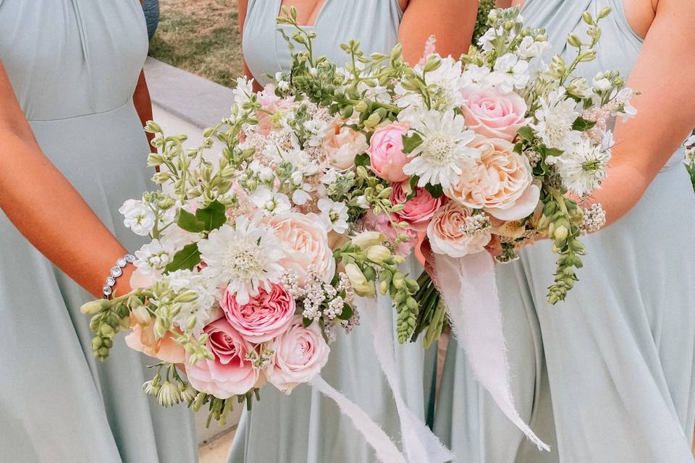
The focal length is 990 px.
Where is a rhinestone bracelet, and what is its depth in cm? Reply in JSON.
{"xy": [116, 274], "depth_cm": 118.4}
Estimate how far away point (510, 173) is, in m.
1.097
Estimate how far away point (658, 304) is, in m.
1.547
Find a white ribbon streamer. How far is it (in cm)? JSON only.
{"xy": [479, 325], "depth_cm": 116.6}
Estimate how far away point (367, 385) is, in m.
1.577
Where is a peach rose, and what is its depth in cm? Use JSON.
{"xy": [498, 182], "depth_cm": 108.3}
